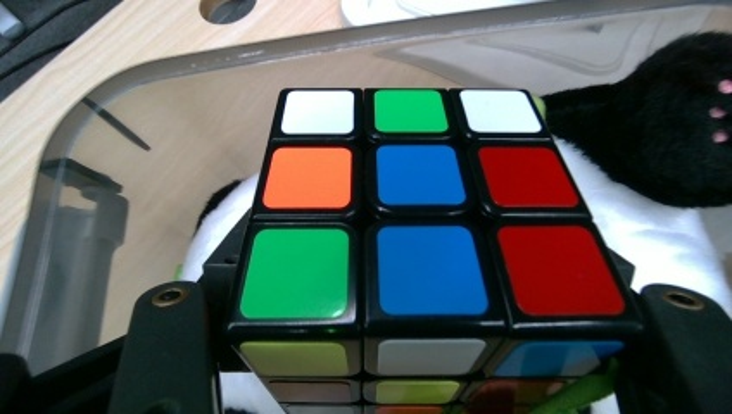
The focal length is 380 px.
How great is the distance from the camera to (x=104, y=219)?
0.127m

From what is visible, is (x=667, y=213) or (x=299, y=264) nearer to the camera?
(x=299, y=264)

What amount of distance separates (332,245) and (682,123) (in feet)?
0.326

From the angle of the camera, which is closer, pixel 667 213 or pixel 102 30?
pixel 667 213

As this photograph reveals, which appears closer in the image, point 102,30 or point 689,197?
point 689,197

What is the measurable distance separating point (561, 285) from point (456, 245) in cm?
1.9

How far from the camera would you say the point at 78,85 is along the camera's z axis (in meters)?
0.293

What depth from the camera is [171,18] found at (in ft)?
1.022

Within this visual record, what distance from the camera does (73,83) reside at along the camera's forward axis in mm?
295

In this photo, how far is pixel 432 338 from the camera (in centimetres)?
6.2

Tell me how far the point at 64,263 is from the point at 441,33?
135 mm

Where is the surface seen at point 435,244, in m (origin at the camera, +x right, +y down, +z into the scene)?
(0.013, 0.007, 0.072)

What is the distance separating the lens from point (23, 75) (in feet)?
3.823

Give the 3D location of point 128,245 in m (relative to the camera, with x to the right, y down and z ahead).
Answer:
(-0.088, 0.014, 0.137)

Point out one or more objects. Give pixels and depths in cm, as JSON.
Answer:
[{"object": "puzzle cube", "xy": [423, 225], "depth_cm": 7.4}]

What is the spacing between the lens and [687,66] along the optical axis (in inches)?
3.93

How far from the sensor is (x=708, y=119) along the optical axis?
0.097 meters

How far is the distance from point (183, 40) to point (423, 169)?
299 mm
